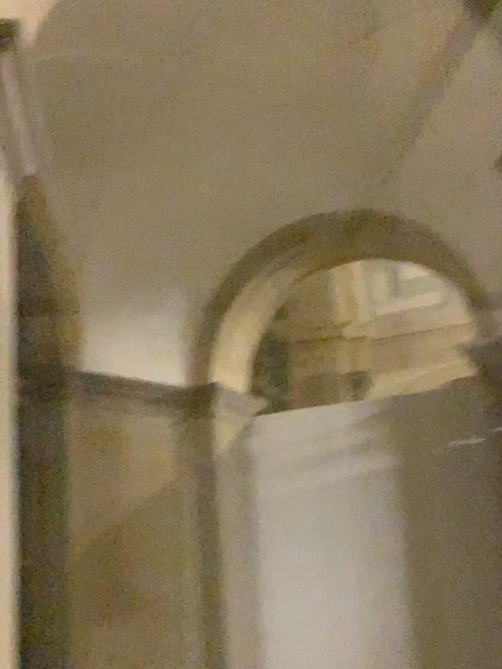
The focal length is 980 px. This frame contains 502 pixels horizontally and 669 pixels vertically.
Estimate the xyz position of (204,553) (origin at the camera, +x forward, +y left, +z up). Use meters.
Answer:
(1.74, 0.08, -0.39)

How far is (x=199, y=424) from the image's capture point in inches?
70.0

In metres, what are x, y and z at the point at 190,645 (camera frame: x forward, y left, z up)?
(1.70, 0.11, -0.55)

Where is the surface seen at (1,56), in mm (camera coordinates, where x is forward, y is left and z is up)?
(2567, 630, 701)

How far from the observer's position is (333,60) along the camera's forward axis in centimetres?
484

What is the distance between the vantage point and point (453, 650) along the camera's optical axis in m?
1.71

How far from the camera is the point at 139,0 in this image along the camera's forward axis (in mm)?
4344

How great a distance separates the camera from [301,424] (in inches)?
71.3

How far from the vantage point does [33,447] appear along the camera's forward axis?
7.64ft

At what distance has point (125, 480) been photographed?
176 cm

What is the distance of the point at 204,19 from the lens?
4.57 m

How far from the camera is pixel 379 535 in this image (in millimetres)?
1774
